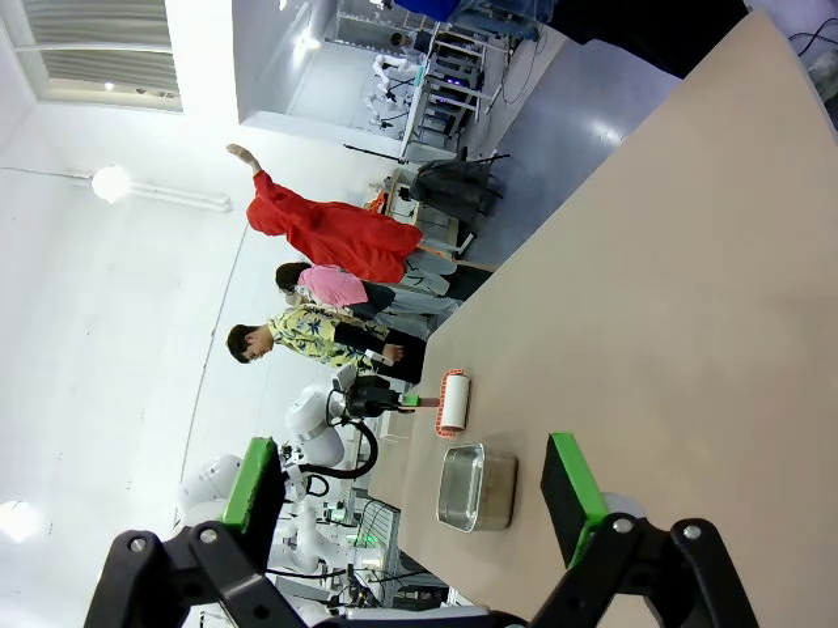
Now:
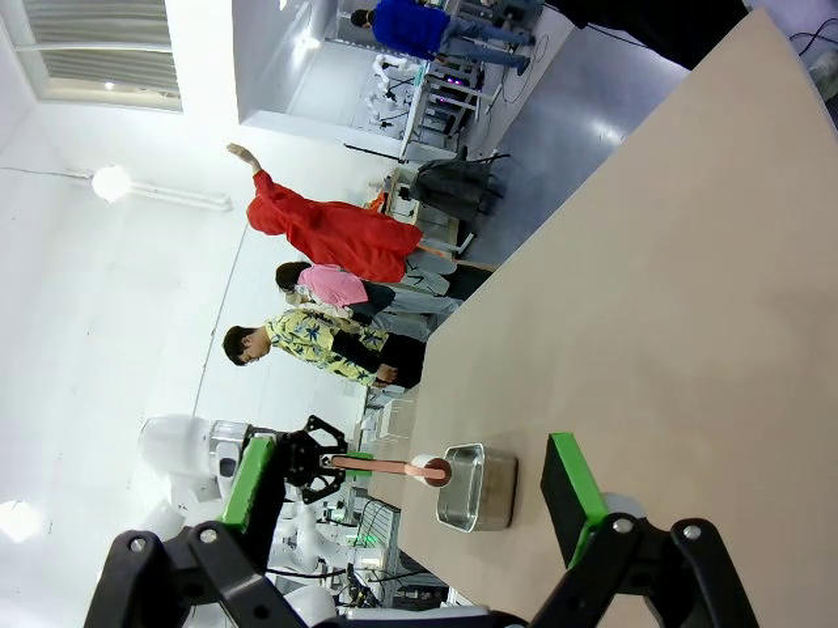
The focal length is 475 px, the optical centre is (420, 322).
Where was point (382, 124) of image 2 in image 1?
[382, 125]
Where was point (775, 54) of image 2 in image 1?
[775, 55]
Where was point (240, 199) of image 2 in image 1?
[240, 199]
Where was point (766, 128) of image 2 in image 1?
[765, 129]
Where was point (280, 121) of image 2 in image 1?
[280, 121]
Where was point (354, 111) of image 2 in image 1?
[353, 112]
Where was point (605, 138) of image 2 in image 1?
[605, 138]
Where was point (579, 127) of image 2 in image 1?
[579, 127]
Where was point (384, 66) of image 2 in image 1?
[384, 66]
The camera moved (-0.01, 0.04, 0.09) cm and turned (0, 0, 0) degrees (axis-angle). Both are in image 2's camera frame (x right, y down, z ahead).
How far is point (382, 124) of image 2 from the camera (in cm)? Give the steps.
Match in image 1: (382, 125)
Lens distortion: too large to triangulate
Estimated depth ≈ 430.3 cm
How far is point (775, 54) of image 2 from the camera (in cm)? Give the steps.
Match in image 1: (775, 55)
Lens distortion: too large to triangulate
Estimated depth ≈ 28.0 cm
